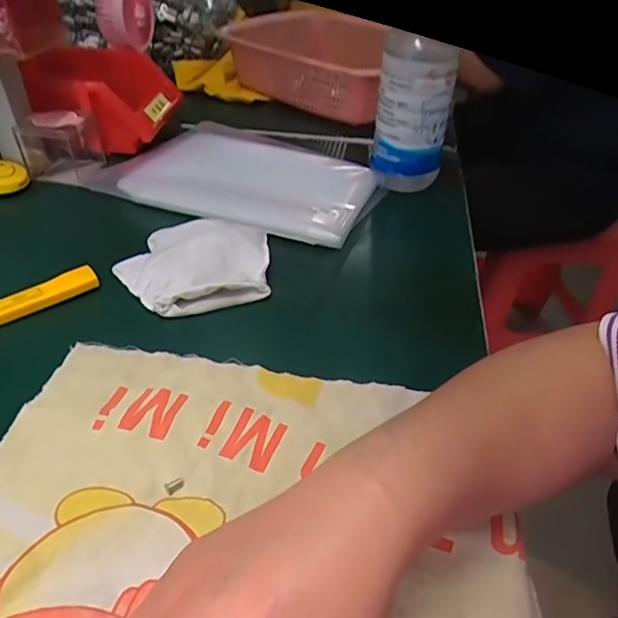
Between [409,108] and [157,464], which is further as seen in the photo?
[409,108]

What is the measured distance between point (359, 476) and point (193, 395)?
0.490 ft

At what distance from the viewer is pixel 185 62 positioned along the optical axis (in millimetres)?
764

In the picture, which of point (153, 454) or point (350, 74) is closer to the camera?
point (153, 454)

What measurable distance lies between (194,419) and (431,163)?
339 millimetres

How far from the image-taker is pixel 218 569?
0.576 feet

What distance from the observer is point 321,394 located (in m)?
0.316

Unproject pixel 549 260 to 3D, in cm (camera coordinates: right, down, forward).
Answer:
(49.4, -9.9, 104.6)

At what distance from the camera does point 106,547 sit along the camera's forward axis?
245 mm

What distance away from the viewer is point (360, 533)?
179mm

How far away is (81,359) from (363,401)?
185 millimetres

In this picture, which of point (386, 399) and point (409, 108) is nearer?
point (386, 399)

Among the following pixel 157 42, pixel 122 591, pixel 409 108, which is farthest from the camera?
pixel 157 42

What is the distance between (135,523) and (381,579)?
0.447ft

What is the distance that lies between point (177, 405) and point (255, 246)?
0.152 meters

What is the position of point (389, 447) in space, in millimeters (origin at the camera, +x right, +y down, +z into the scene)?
(33, 56, 205)

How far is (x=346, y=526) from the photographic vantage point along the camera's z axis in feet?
0.590

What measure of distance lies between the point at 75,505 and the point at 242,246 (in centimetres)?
21.8

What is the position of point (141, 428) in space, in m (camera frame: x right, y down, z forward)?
(-0.096, 0.069, 0.294)

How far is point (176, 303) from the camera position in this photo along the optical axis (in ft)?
1.214

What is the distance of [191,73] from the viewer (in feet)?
2.504

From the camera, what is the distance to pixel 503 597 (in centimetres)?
23.3

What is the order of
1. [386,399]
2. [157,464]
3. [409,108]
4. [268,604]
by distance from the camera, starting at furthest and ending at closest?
[409,108] → [386,399] → [157,464] → [268,604]
